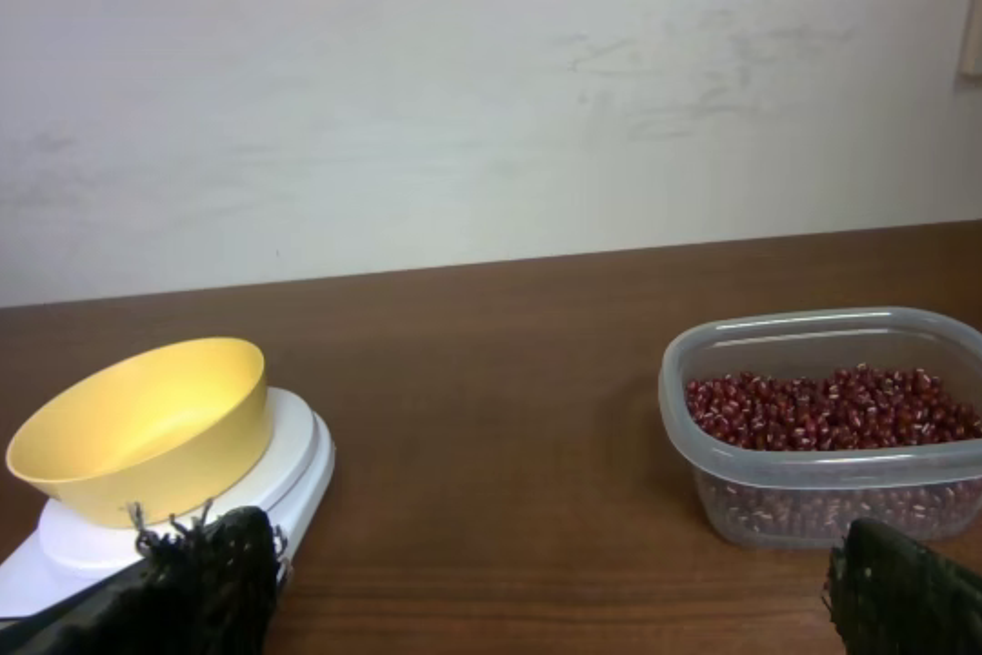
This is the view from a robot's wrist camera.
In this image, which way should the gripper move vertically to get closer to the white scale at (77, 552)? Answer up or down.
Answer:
down
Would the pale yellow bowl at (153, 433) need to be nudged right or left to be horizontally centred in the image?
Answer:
right
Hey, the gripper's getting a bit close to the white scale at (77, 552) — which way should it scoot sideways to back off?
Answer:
right
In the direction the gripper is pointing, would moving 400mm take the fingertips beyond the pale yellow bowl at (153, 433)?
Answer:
yes
